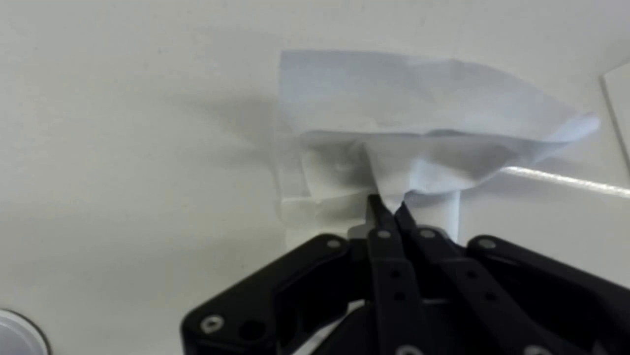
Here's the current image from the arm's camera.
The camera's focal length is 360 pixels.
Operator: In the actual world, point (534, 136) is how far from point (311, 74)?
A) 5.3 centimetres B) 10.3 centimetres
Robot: B) 10.3 centimetres
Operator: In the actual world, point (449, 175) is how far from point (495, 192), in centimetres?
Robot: 2.8 centimetres
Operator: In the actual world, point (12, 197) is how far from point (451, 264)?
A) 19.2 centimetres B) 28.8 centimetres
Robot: A) 19.2 centimetres
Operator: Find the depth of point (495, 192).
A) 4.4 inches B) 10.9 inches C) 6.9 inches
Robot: C) 6.9 inches
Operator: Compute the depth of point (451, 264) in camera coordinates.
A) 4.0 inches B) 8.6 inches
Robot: A) 4.0 inches
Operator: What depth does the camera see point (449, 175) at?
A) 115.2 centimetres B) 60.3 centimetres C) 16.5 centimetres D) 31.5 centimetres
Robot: C) 16.5 centimetres
